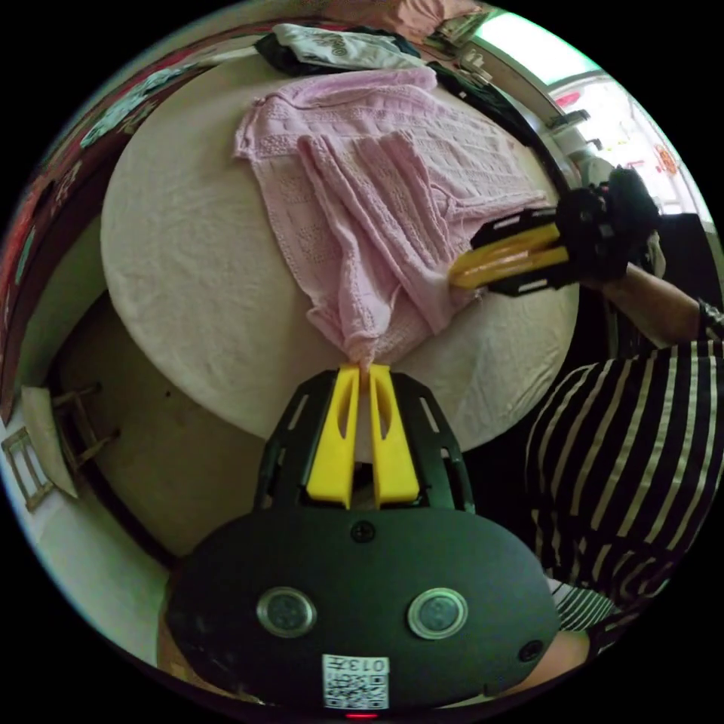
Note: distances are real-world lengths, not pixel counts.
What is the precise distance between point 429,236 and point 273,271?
15.8 cm

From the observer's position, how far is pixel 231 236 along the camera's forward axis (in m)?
0.140

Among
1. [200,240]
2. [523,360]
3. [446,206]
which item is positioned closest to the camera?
[200,240]

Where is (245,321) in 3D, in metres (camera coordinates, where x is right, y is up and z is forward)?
(-0.098, 0.038, 0.155)

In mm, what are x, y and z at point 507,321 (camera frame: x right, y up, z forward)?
(201, 66, 255)

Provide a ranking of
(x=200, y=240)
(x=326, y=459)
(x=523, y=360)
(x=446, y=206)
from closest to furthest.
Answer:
(x=326, y=459) < (x=200, y=240) < (x=446, y=206) < (x=523, y=360)

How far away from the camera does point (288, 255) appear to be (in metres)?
0.157

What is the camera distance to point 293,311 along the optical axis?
0.166m

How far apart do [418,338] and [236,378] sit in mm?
171

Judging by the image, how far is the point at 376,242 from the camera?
17.2 cm

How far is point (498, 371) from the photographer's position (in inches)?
10.18

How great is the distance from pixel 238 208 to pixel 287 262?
7.6 centimetres

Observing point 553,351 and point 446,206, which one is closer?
point 446,206

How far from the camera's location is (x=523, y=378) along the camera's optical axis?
0.932 feet

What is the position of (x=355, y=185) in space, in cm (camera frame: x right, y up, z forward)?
(-0.9, 17.1, 15.4)

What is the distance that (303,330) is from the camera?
0.171m

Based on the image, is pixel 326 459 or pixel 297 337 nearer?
pixel 326 459

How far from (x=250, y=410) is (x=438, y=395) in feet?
0.625

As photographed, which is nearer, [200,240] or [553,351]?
[200,240]

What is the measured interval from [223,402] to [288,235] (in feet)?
0.502

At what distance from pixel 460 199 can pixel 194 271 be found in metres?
0.302

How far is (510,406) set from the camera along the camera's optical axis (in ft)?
0.916

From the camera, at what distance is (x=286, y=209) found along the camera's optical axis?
0.150 m
